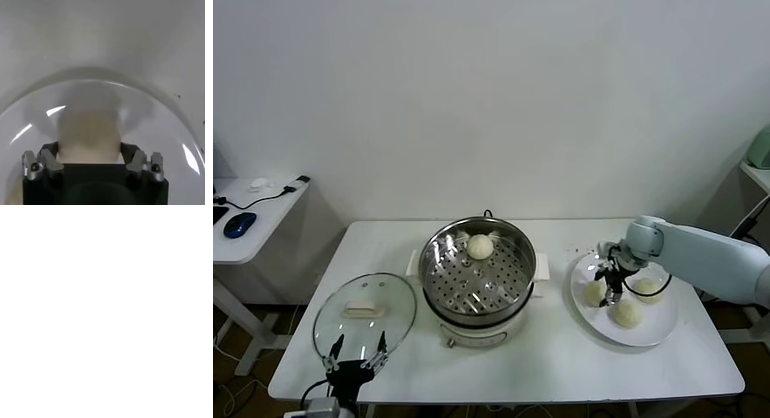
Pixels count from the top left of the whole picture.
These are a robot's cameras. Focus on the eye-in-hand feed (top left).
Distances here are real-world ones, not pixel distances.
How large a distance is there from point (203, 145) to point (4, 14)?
33.3 cm

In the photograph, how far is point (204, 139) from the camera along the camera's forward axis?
277 millimetres

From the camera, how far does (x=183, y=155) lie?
0.851 ft

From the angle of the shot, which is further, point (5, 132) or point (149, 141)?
point (149, 141)

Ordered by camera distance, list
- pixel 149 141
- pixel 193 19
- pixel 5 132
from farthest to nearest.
pixel 193 19, pixel 149 141, pixel 5 132

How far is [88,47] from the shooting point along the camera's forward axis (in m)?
0.25

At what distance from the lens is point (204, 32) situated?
287 mm

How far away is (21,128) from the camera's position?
0.22 meters

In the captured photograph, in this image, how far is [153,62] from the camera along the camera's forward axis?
269 mm

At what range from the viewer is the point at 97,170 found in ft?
0.50

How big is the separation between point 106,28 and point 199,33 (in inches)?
5.43

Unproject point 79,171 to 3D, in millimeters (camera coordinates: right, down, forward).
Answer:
(-20, 57, 150)

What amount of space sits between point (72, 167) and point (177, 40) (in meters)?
0.23

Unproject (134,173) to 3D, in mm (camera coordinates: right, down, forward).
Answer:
(25, 58, 151)

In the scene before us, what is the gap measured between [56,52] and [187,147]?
21.8 cm

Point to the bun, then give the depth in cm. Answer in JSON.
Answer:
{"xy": [87, 139], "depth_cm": 23.6}

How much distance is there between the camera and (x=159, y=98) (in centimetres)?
26.7

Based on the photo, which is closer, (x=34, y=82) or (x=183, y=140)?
(x=34, y=82)
